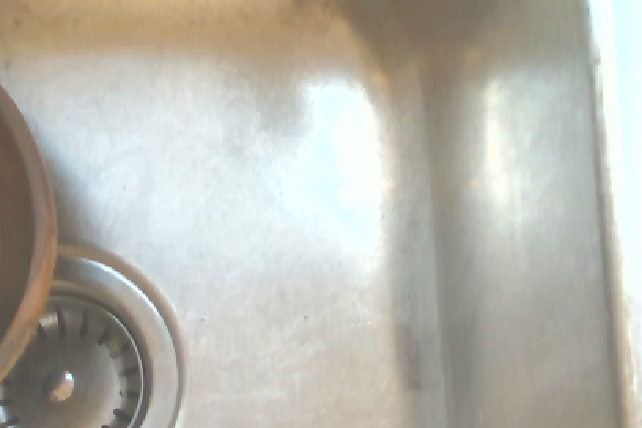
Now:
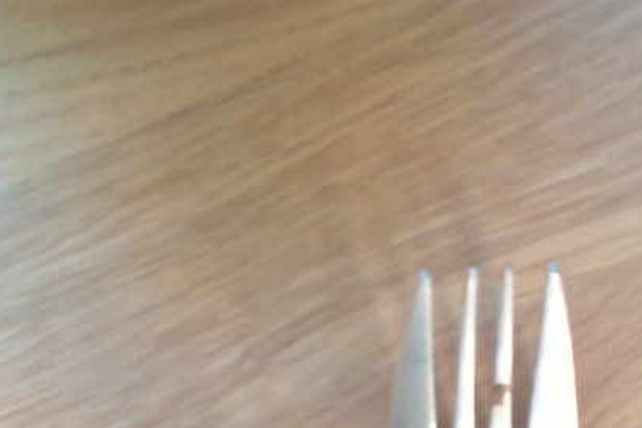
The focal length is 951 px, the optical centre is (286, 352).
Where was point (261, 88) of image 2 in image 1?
out of view
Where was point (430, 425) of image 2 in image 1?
out of view
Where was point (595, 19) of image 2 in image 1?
out of view
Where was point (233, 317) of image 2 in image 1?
out of view
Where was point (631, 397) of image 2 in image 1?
out of view
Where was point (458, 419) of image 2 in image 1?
out of view
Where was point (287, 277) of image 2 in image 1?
out of view
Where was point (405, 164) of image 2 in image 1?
out of view
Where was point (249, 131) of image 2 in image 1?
out of view
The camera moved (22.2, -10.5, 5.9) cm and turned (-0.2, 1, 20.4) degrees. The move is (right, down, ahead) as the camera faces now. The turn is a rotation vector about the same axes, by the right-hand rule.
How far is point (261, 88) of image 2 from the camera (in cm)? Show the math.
Same point in image 1: out of view, so can't triangulate
Estimated depth ≈ 18.5 cm
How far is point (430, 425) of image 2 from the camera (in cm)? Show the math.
Same point in image 1: out of view, so can't triangulate
Estimated depth ≈ 18.2 cm
